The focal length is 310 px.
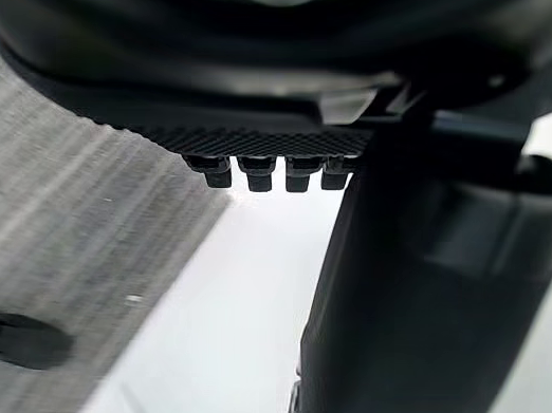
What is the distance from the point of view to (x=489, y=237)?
4.5 centimetres

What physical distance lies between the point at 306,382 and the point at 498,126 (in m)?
0.06

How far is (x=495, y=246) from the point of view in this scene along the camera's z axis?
45 millimetres

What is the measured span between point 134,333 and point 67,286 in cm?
14.3

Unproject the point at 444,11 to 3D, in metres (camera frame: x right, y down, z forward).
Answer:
(0.022, -0.025, 0.044)

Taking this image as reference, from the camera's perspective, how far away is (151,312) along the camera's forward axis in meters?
0.59

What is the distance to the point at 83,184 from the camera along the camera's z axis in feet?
1.93

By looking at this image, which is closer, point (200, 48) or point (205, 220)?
point (200, 48)

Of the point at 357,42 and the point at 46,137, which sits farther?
the point at 46,137

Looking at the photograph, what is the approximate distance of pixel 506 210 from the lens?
1.73 inches

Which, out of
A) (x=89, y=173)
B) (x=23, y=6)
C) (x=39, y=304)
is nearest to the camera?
(x=23, y=6)

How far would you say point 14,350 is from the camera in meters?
0.46

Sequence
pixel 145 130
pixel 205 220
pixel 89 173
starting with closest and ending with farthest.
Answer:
pixel 145 130 < pixel 89 173 < pixel 205 220

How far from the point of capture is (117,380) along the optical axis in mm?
483

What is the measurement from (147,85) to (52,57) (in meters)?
0.01

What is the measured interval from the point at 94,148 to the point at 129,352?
385 millimetres

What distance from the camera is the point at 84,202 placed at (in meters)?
0.58

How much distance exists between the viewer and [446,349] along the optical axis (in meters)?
0.05

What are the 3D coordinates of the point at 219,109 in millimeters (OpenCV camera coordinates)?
(-10, -17, 56)

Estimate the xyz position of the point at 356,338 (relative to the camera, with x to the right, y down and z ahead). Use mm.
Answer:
(14, 23, 53)

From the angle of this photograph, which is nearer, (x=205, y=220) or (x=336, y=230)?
(x=336, y=230)

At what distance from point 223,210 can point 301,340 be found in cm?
65.9

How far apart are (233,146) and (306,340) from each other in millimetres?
47
